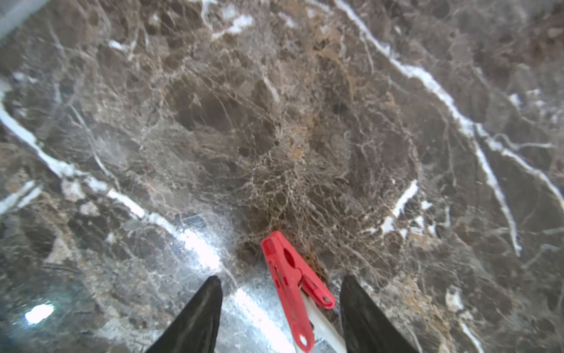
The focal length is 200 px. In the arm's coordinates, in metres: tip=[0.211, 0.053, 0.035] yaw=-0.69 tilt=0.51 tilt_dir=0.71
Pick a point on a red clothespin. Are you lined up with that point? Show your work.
Red clothespin: at (294, 284)
Going straight down, the gripper lands at: (277, 275)
Gap right in the picture ~ 0.008 m
Gap up in the picture ~ -0.004 m
Picture right, in the arm's axes = (cos(yaw), sin(yaw)) = (cos(-0.69), sin(-0.69)) = (0.771, -0.637)
Picture up, in the arm's axes = (-sin(yaw), cos(yaw)) = (0.637, 0.771)
Move = gap right * picture right + gap up * picture up = 0.008 * (0.771, -0.637) + (-0.004) * (0.637, 0.771) = (0.004, -0.008) m
Target = tip + move = (0.211, 0.053) + (0.004, -0.008) = (0.215, 0.045) m
Distance to move = sqrt(0.004**2 + (-0.008)**2) = 0.009 m
Lined up (within 0.02 m)? 0.009 < 0.02, so yes
